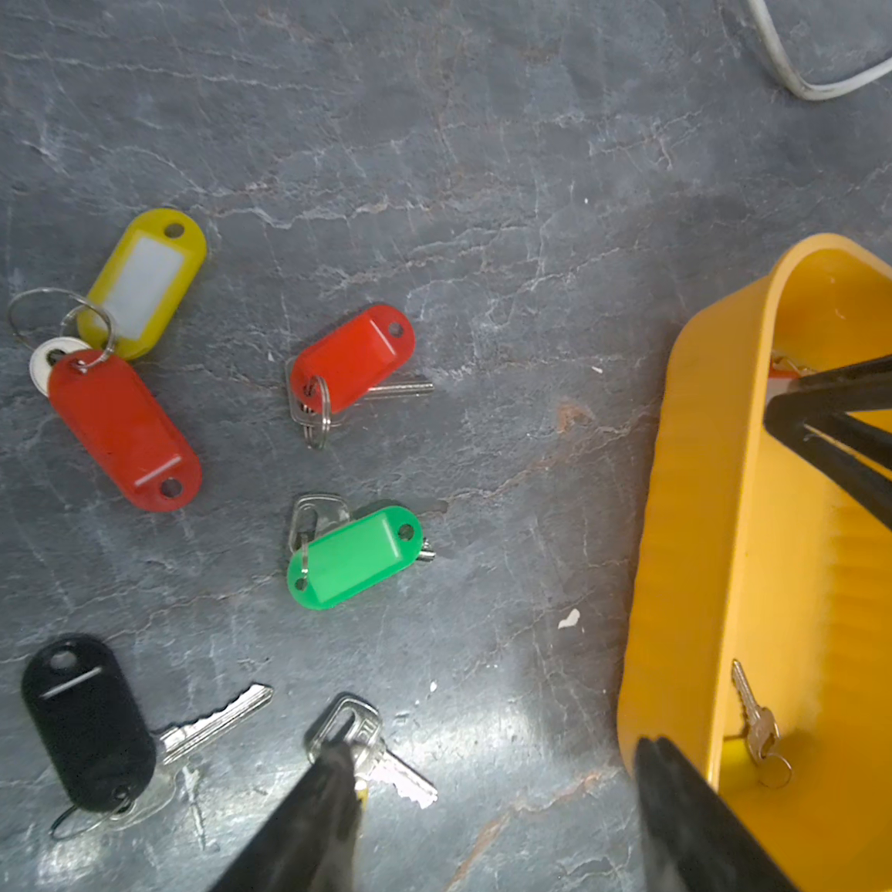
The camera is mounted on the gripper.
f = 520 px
the red-tagged key seen at 103,400 distance (gripper tips): 14.1 centimetres
fingertip offset to the yellow tag: left by 10.6 centimetres, up by 6.5 centimetres, forward by 10.0 centimetres
